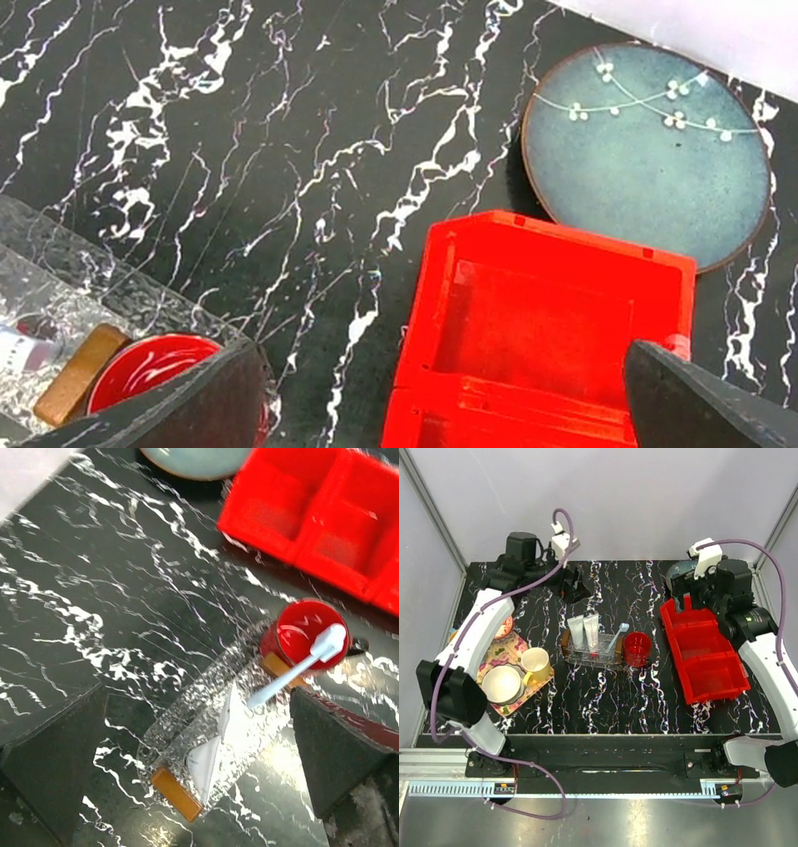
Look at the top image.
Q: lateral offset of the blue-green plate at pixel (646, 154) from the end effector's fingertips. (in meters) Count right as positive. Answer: 0.166
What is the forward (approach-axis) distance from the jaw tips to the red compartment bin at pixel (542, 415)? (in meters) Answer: 0.096
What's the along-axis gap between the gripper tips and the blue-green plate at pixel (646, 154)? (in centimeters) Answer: 33.7
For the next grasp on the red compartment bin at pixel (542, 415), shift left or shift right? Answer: right
